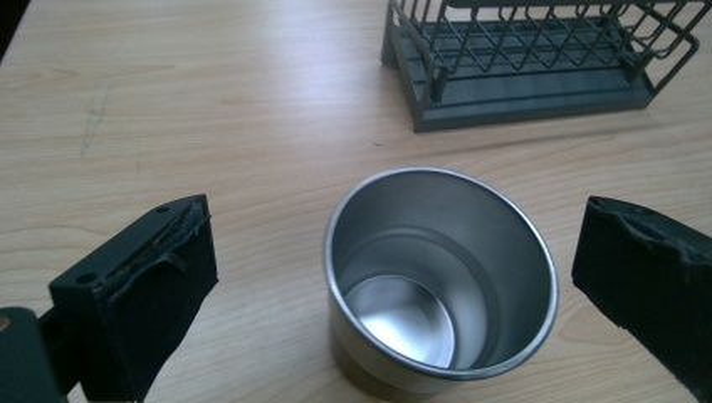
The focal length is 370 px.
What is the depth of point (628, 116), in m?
0.320
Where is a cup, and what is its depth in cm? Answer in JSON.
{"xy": [439, 281], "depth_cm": 18.4}
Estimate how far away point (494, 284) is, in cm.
16.0
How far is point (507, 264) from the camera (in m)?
0.152
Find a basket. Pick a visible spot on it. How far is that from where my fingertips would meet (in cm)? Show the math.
Where the fingertips would meet: pixel (387, 225), depth ≈ 11.4 cm
Basket: pixel (538, 57), depth ≈ 30.4 cm
Ahead = object depth - fingertip depth = 30.4 - 11.4 = 19.0 cm
Right of the fingertips ≈ 14.3 cm
Down from the fingertips ≈ -12.8 cm
Straight-line distance = sqrt(ahead^2 + right^2 + down^2) = sqrt(19.0^2 + 14.3^2 + (-12.8)^2) = 27.0 cm
